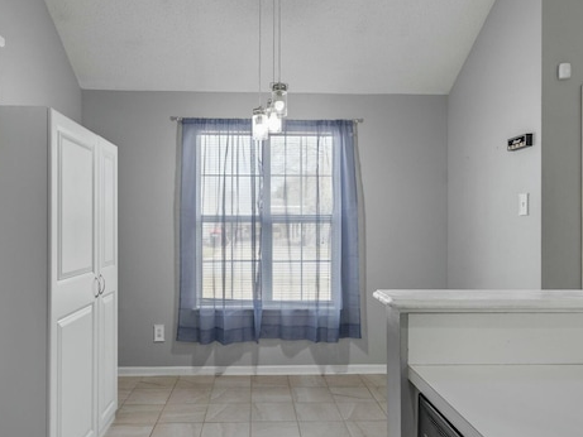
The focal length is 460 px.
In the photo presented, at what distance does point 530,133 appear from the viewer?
2.72m

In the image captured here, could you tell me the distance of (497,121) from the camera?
10.2 ft

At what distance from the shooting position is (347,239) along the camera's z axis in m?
3.71

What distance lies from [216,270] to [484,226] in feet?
6.57

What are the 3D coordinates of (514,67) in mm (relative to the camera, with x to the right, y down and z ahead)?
(1358, -924, 2911)

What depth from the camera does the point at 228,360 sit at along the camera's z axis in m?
3.72

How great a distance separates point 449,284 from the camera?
12.6 ft

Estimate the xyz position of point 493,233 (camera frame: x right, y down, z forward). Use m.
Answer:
(1.34, 0.10, 3.15)

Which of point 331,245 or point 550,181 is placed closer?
point 550,181

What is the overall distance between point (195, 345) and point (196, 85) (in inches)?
82.6

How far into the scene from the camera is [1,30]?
7.96 ft

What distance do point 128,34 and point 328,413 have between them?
9.62 ft

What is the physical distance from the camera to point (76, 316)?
2182 millimetres

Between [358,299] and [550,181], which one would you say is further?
[358,299]

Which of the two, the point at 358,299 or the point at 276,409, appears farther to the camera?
the point at 358,299

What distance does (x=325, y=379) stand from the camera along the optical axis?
3.67m

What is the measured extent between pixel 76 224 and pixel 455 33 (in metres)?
2.82

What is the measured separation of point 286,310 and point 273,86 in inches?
81.3

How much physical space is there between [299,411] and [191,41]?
268 cm

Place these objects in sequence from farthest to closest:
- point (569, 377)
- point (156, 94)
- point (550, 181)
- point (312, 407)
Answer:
point (156, 94)
point (312, 407)
point (550, 181)
point (569, 377)

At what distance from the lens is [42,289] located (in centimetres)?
189

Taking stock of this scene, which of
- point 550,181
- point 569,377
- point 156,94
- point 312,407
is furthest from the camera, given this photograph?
point 156,94

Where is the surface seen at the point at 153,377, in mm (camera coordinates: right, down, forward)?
(-1110, 1277, 3632)
